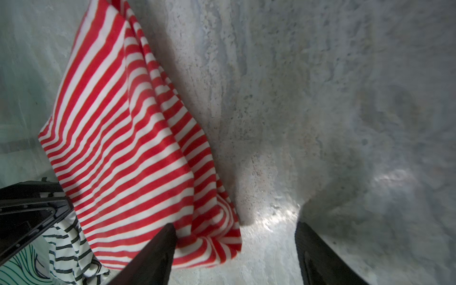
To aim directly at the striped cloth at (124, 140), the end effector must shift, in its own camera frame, up.
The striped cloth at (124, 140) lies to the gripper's left.
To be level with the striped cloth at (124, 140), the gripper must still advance 5 centimeters.
